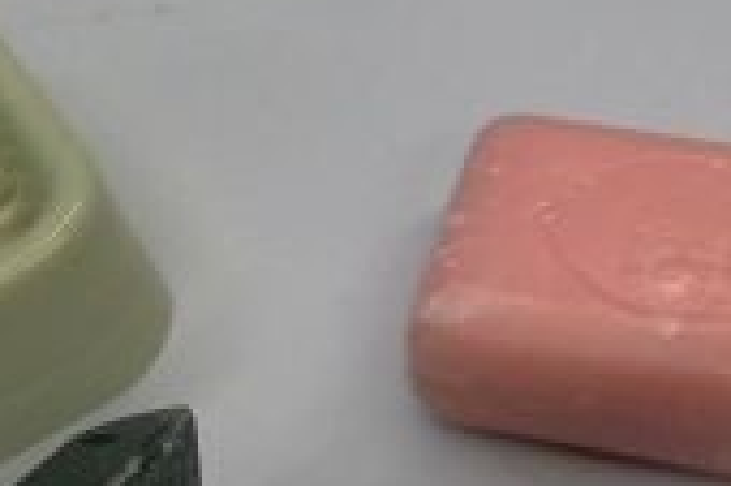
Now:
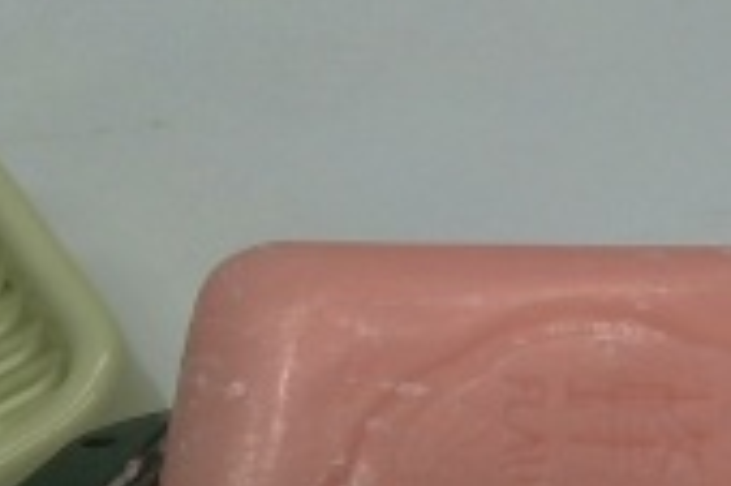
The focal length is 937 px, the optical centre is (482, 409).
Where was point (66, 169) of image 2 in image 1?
[66, 53]
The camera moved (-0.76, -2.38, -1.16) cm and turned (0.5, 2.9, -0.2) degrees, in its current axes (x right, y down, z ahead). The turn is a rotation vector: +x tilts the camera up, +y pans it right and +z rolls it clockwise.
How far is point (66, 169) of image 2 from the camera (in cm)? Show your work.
Match in image 1: (66, 53)
Lens distortion: small
With the camera's turn undone = (66, 53) rotated by (-0.5, -2.9, 0.2) degrees = (11, 52)
Disparity in y = 52 - 169 = -117 px
Pixels from centre = 52 - 409 = -357 px
Depth = (focal length * move down - pixels from centre * move ahead) / disparity = (937 * (-2.38) - (-357) * (-1.16)) / (-117) = (-2230.06 - 414.12) / (-117) = -2644.18 / (-117) = 22.6 cm
